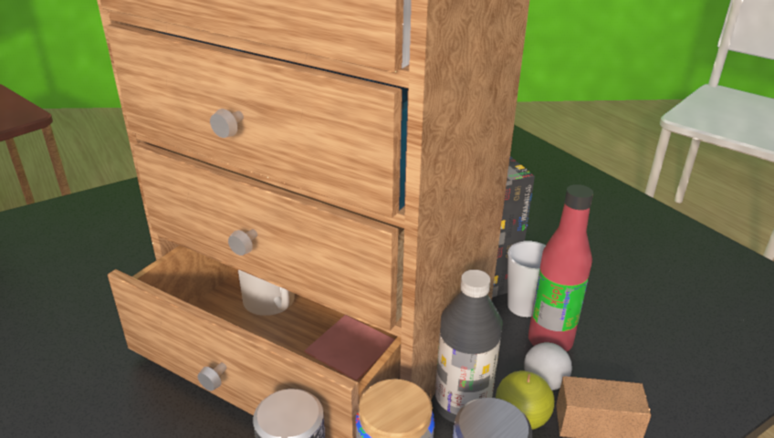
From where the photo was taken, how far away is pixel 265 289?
86.2 centimetres

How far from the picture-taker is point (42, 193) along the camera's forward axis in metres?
2.45

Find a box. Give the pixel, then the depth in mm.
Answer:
(601, 409), 712 mm

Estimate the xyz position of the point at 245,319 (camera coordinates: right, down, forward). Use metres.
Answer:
(-0.192, 0.137, 0.878)

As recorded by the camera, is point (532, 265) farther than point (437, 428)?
Yes

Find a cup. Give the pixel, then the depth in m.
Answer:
[523, 276], 0.869 m

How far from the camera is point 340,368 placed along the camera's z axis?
0.80 m

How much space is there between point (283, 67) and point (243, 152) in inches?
4.62

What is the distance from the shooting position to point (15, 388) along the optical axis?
79.5cm

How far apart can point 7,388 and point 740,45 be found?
86.92 inches

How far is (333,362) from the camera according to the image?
809 millimetres

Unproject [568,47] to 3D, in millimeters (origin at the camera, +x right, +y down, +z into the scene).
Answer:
(869, -820, 3109)

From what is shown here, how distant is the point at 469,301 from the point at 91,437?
0.45 m

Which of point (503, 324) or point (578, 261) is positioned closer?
point (578, 261)

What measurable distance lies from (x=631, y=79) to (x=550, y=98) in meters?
0.40

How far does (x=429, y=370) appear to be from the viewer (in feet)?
2.46

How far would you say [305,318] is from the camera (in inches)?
34.74

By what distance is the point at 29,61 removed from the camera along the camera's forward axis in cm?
298.8
